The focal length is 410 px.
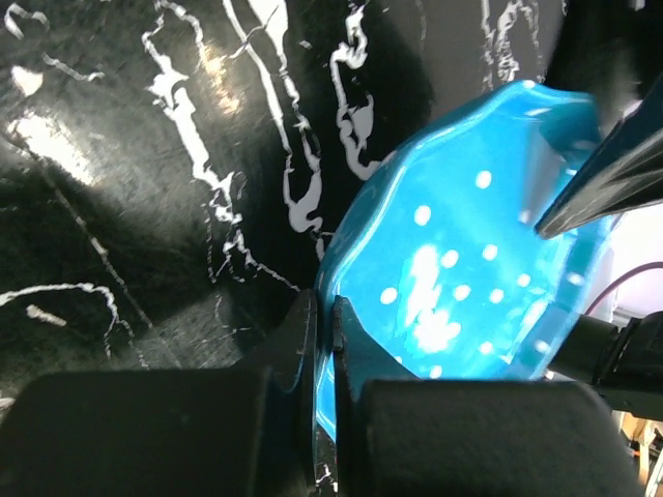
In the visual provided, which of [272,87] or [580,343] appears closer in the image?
[272,87]

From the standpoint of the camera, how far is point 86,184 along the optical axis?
11.7 centimetres

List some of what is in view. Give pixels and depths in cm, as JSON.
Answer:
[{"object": "plate", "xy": [456, 269], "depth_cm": 20.2}]

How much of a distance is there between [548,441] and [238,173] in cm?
13.7

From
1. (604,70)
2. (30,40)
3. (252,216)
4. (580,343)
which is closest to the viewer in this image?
(30,40)

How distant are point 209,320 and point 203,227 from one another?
37 millimetres

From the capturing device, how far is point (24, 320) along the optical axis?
11.5cm

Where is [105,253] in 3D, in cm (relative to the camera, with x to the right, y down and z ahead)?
(-7.1, 0.0, 12.5)

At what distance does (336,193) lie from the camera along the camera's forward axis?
18.5 centimetres

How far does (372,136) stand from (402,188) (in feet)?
0.141

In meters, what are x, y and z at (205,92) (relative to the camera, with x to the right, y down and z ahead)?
(-0.042, -0.053, 0.133)

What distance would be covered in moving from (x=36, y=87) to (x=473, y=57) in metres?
0.214

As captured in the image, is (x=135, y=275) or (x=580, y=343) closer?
(x=135, y=275)

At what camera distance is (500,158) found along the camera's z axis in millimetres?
188

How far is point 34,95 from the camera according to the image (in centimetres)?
10.4

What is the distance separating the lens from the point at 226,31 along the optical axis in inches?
5.22

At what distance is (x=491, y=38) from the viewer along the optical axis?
238mm

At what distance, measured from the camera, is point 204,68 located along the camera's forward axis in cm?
13.1
